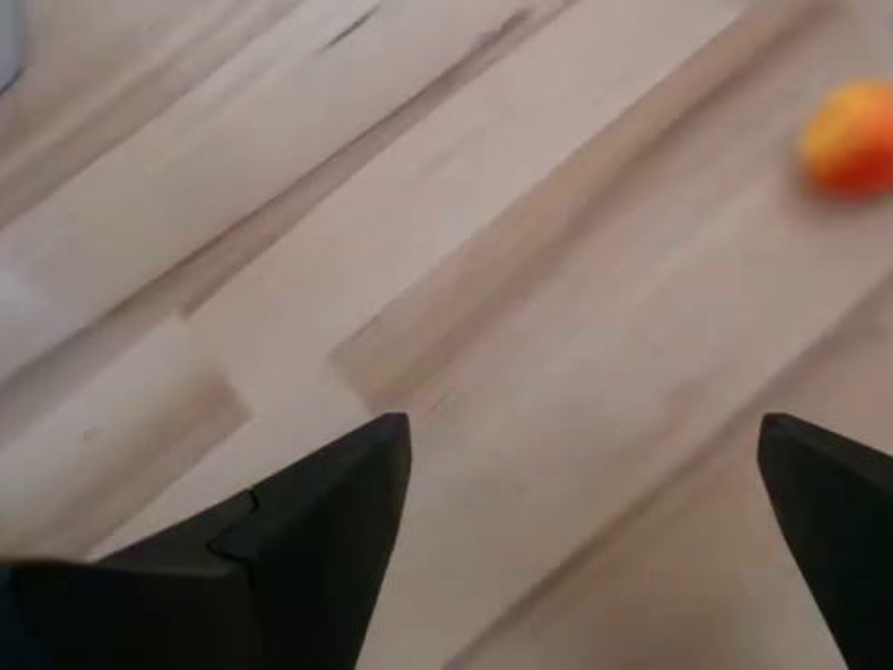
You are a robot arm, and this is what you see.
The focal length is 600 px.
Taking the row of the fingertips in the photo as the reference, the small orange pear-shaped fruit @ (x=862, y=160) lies above it.
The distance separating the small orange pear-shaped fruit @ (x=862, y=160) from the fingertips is 117 mm.
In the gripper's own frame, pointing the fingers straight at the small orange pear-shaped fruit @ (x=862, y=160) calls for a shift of 79 mm to the right and 46 mm up.
